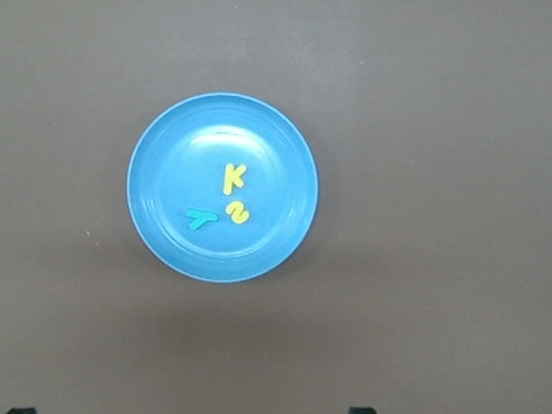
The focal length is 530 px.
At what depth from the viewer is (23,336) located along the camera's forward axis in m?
0.58

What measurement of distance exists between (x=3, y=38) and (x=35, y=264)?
0.25m

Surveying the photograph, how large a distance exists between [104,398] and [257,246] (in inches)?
10.06

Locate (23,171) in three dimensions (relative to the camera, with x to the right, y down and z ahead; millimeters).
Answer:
(-278, -40, 554)

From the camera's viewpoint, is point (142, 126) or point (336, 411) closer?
point (142, 126)

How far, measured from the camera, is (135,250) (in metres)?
0.57

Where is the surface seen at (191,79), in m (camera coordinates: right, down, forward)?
(-0.090, -0.135, 0.552)

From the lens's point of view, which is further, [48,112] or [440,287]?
[440,287]

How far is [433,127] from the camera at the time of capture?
1.873 feet

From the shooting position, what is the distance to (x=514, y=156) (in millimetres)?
579

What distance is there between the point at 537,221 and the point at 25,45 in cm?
58.1

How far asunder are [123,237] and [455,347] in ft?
1.28

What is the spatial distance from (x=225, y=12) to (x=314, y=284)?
305 mm

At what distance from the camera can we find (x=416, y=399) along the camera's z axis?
0.61 metres

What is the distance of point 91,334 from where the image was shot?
22.80 inches

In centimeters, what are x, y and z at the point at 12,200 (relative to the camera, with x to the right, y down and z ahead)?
(-29.2, -0.7, 55.7)

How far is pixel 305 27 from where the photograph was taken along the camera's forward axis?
55.2 cm

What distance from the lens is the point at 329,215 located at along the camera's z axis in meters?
0.58

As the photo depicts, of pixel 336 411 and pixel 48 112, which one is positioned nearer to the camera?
pixel 48 112

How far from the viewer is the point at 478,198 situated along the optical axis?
582mm

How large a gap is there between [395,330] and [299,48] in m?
0.33
